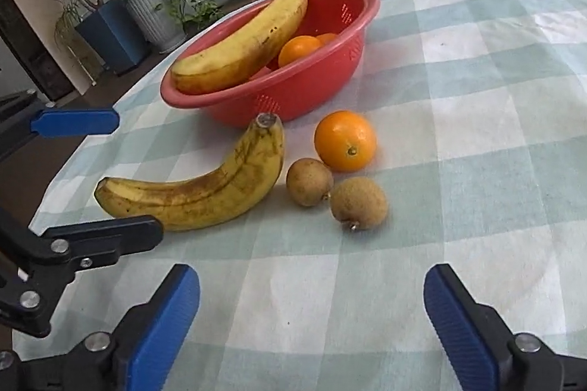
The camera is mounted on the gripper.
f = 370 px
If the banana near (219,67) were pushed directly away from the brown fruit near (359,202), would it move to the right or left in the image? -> left
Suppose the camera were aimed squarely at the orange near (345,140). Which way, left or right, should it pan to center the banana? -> left
